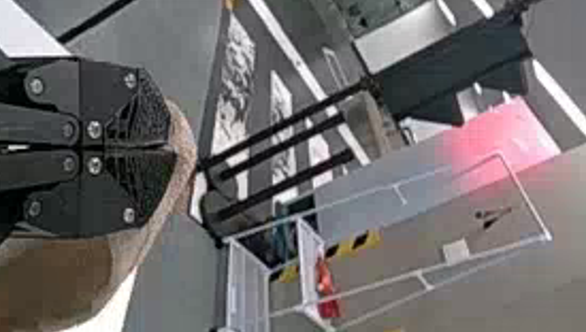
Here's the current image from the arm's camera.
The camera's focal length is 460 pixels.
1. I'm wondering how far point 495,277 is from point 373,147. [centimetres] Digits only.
711.0
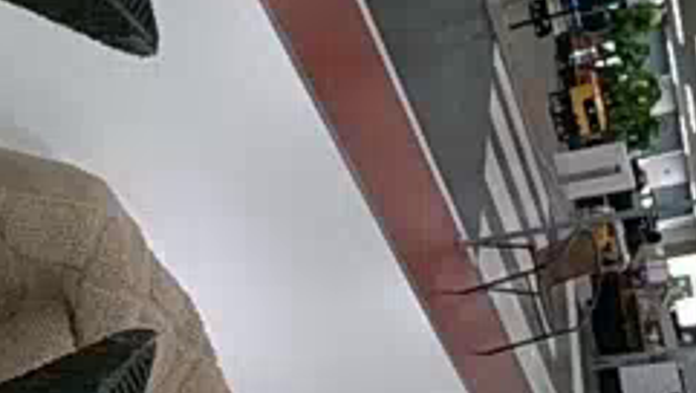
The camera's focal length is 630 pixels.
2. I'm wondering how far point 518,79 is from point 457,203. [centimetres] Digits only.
380.5
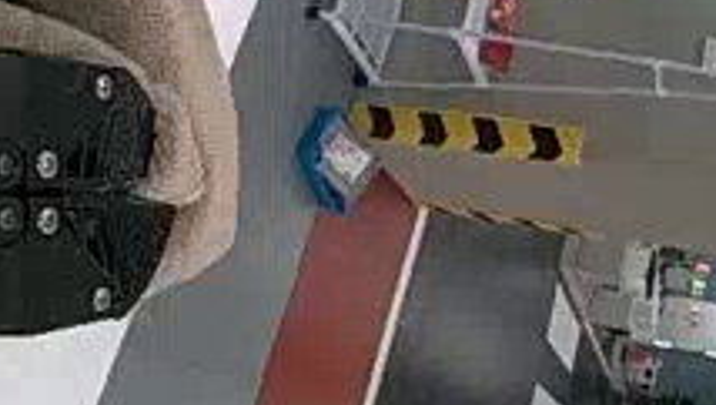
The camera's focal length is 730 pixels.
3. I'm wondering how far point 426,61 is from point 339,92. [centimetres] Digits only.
31.0
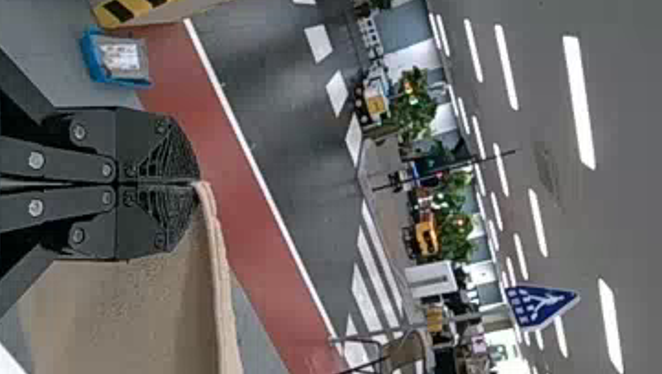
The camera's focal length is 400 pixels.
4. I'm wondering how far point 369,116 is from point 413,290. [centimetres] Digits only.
379.1
